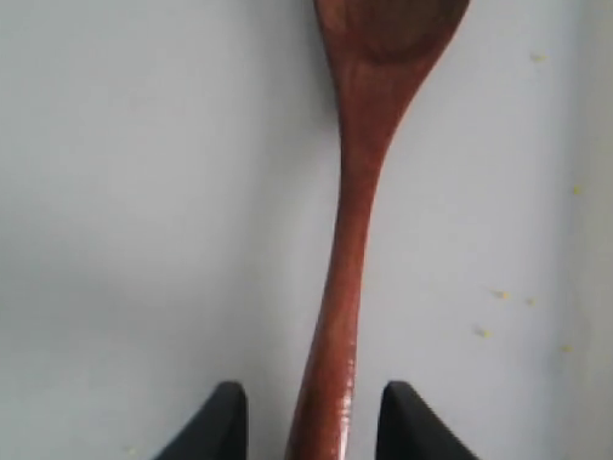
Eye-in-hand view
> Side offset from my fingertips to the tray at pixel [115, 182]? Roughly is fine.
Roughly 5 centimeters left.
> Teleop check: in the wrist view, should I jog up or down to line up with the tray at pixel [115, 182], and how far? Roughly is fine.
Approximately 4 centimeters up.
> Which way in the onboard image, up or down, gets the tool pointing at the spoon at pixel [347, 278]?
The answer is up.
